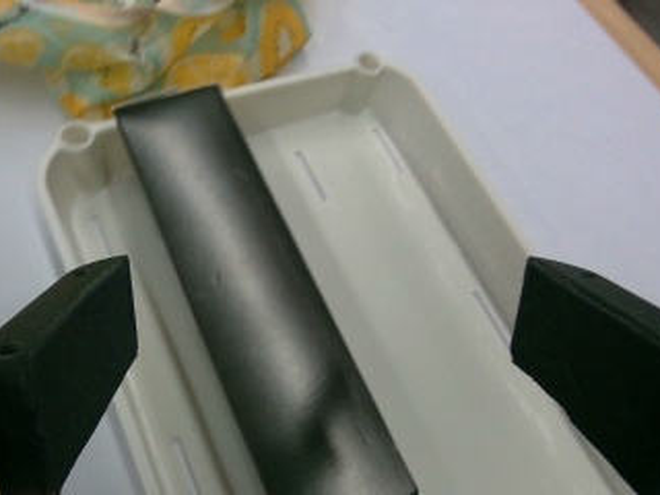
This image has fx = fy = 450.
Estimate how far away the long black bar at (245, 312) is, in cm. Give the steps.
Physical span ≈ 4.7 cm
Edges: (200, 335), (313, 279)
Span in pixels = √((313 - 200)² + (335 - 279)²) = 126 px
Distance from the camera = focal length × physical span / span in pixels = 450 × 4.7 / 126 = 16.8 cm
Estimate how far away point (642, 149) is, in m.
0.32
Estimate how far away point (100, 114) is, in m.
0.24
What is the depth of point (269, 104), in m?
0.24
